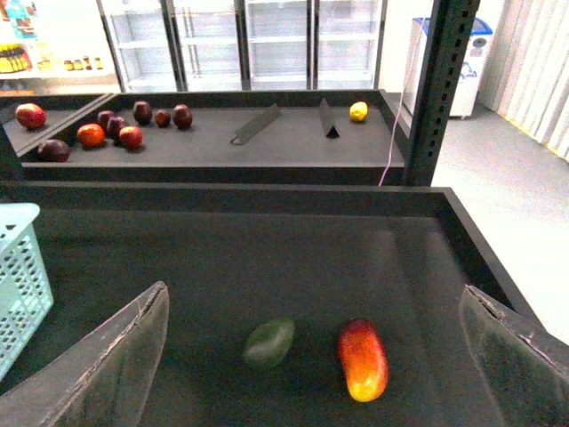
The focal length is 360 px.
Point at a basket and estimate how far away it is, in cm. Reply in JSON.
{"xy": [27, 300], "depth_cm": 54.8}
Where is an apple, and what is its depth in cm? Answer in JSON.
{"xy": [30, 116], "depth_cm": 139.2}
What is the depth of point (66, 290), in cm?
65.3
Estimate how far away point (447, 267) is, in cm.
70.7
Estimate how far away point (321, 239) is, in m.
0.79
